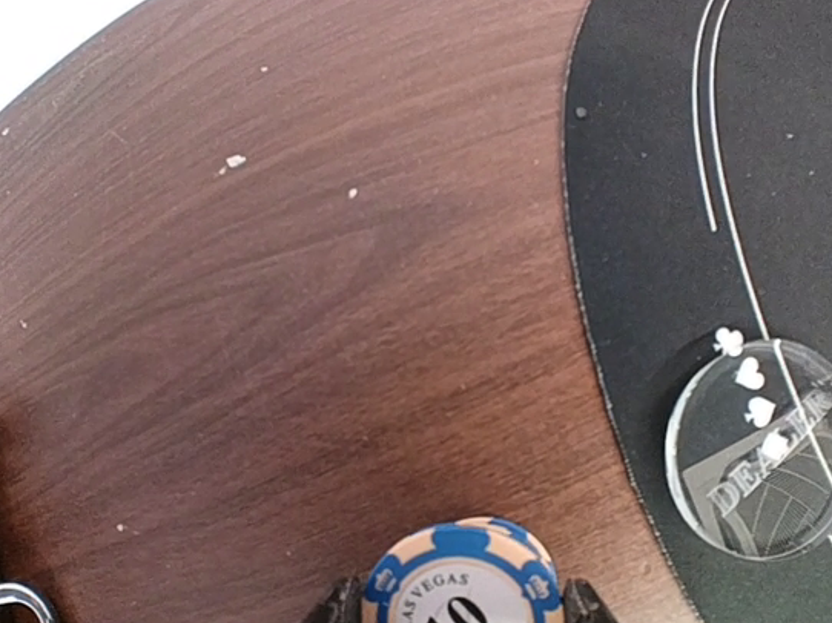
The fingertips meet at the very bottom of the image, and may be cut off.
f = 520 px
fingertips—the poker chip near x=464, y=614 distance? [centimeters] 0.6 cm
